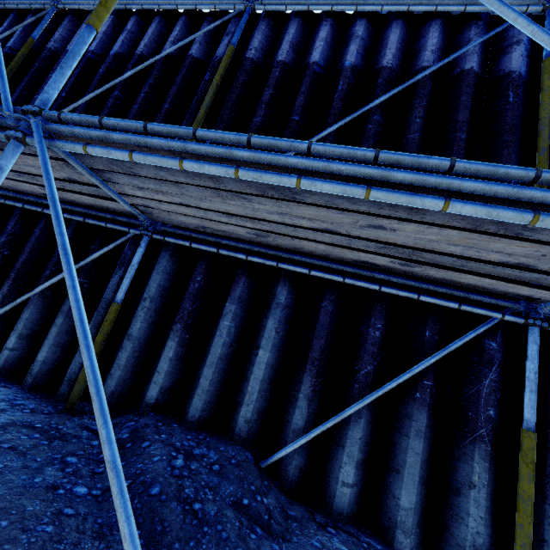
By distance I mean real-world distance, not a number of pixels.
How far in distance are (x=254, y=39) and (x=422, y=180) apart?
4417mm

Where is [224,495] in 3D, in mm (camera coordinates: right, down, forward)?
(-361, 1581, 1973)

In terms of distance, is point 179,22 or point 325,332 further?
point 179,22

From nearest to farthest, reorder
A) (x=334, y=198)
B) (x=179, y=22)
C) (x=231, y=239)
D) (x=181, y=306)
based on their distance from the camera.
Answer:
(x=334, y=198) → (x=181, y=306) → (x=231, y=239) → (x=179, y=22)

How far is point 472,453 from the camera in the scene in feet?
7.51

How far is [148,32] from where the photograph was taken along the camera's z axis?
15.5ft

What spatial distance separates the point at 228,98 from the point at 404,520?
16.8 ft

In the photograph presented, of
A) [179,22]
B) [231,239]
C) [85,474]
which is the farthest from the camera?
[179,22]

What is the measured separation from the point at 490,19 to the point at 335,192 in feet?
15.6

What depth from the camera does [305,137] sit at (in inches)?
145

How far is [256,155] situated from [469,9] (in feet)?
14.4

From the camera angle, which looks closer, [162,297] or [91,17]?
[91,17]

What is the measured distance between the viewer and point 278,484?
2406 mm

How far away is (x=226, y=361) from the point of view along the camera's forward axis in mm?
2891

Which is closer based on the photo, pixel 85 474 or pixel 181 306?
pixel 85 474

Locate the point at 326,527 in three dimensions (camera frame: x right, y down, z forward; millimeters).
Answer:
(402, 1949, 2125)

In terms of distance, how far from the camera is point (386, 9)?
3.83 meters

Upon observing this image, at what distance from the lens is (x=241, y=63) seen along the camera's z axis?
165 inches

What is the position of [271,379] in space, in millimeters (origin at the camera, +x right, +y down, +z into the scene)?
(-39, 1053, 2773)

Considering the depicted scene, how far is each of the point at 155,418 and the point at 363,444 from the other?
76.9 inches

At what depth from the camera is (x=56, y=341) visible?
3227 mm

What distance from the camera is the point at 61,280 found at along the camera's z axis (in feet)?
11.7

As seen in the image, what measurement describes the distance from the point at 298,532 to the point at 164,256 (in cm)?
288
